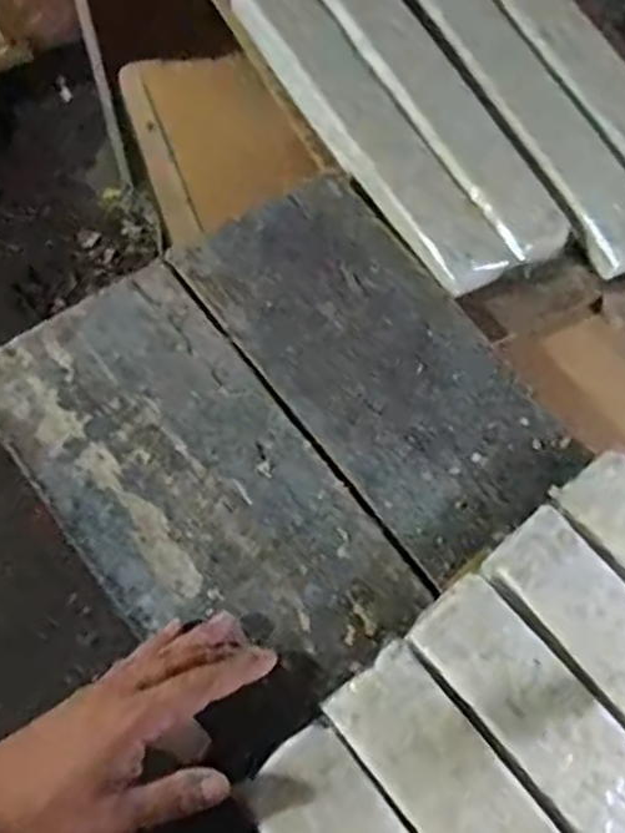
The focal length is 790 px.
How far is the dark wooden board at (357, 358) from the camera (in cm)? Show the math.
Edge pixels: (243, 214), (514, 528)
True size ~ 32.3 cm
Size in pixels = sqrt((514 - 243)**2 + (528 - 214)**2) = 415 px
Distance from the camera = focal length * true size / size in pixels = 790 * 32.3 / 415 = 61.5 cm
